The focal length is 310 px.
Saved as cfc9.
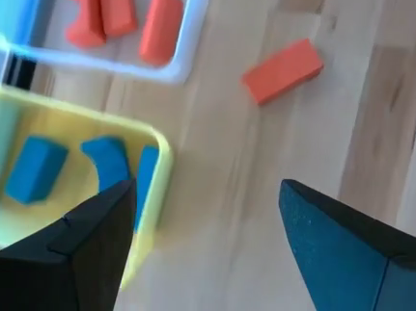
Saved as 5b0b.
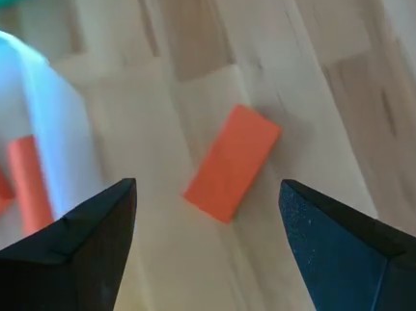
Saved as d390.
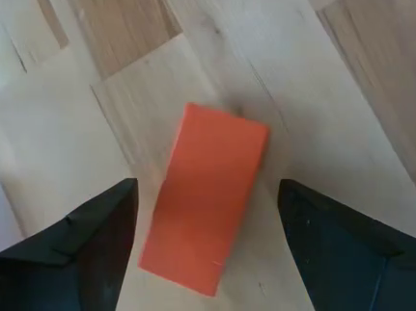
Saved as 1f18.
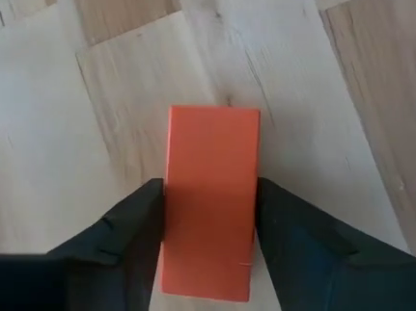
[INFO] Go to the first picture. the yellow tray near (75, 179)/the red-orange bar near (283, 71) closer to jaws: red-orange bar
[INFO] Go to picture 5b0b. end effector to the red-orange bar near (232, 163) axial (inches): 2.3
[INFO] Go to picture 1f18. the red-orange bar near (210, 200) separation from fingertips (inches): 0.5
